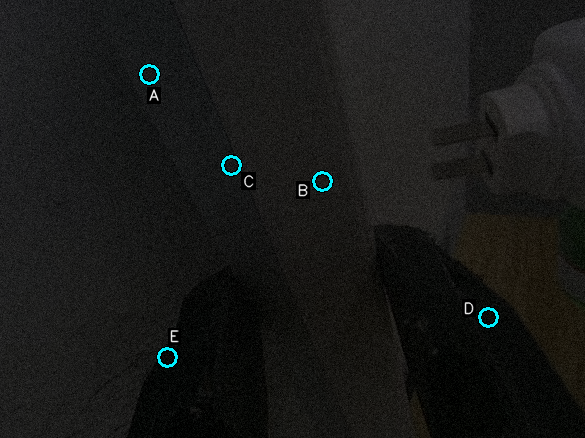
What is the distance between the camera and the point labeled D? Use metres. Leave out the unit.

0.067

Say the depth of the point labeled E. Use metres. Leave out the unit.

0.072

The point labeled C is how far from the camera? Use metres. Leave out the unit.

0.077

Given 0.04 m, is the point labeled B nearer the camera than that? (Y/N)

N.

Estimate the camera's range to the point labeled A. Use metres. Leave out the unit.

0.073

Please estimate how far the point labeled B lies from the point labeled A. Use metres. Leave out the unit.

0.032

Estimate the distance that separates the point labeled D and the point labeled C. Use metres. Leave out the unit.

0.045

